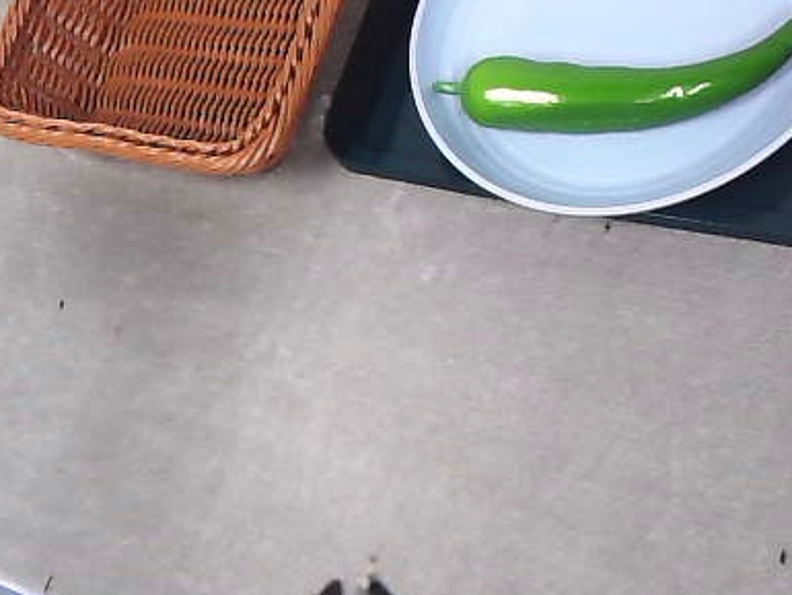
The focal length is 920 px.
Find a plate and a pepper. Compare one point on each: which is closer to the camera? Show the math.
Plate: at (502, 19), depth ≈ 46.4 cm
Pepper: at (630, 91), depth ≈ 40.9 cm
Depths: 40.9 < 46.4
Closer: pepper
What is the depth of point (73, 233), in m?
0.539
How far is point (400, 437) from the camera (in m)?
0.438
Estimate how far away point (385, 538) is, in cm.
42.8
